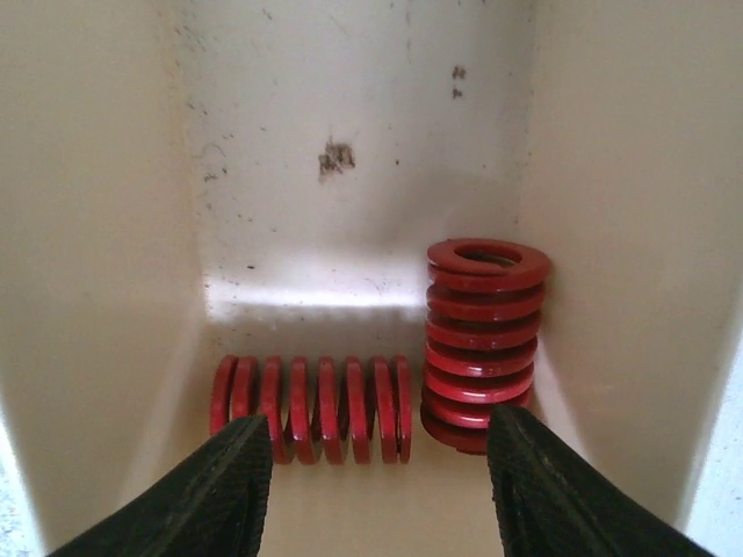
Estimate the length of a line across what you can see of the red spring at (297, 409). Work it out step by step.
True span ≈ 5.5 cm
Endpoints: (210, 409), (411, 410)
Apparent span = √((411 − 210)² + (410 − 409)²) = 201 px
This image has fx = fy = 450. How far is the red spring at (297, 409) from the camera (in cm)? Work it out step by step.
Depth = focal length × true span / apparent span = 450 × 5.5 / 201 = 12.3 cm
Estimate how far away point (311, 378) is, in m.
0.137
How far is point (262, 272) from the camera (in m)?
0.131
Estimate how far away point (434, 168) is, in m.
0.124
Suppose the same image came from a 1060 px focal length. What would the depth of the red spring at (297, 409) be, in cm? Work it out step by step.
Depth = focal length × true span / apparent span = 1060 × 5.5 / 201 = 29.0 cm
